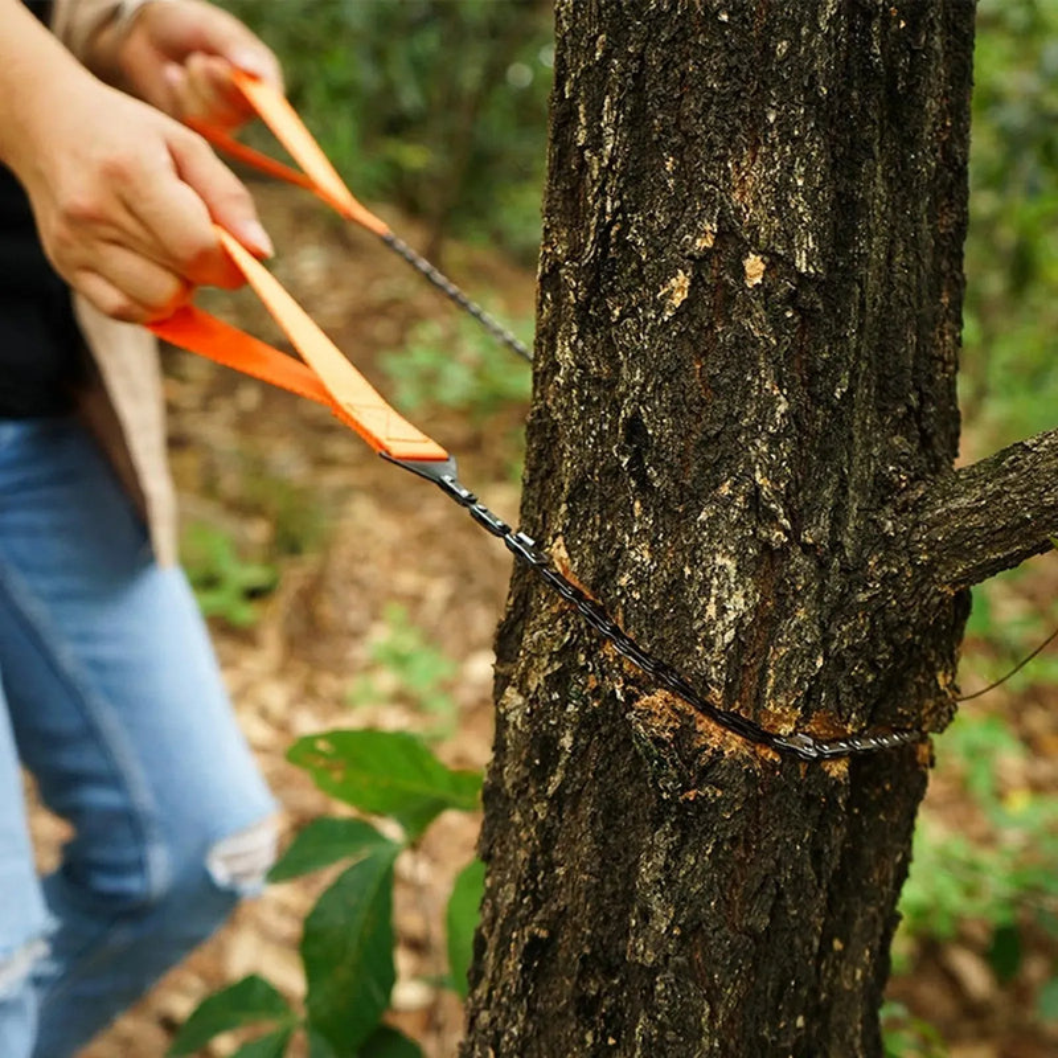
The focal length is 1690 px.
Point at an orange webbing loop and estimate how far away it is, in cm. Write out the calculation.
Pixel: (294, 373)
Opposite edges: (185, 307), (445, 458)
Apparent size = √((445 − 185)² + (458 − 307)²) = 301 px
Physical size ≈ 14.0 cm
Depth = focal length × physical size ÷ apparent size = 1690 × 14.0 ÷ 301 = 78.6 cm
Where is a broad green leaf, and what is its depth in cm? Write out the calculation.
Pixel: (386, 775)
Opposite edges: (290, 749), (476, 802)
Apparent size = √((476 − 290)² + (802 − 749)²) = 193 px
Physical size ≈ 11.1 cm
Depth = focal length × physical size ÷ apparent size = 1690 × 11.1 ÷ 193 = 97.2 cm
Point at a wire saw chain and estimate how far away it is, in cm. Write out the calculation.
Pixel: (631, 647)
Opposite edges: (385, 456), (861, 754)
Apparent size = √((861 − 385)² + (754 − 456)²) = 562 px
Physical size ≈ 24.9 cm
Depth = focal length × physical size ÷ apparent size = 1690 × 24.9 ÷ 562 = 74.9 cm
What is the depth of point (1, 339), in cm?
112.8
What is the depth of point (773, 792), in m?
0.752
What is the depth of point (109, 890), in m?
1.223
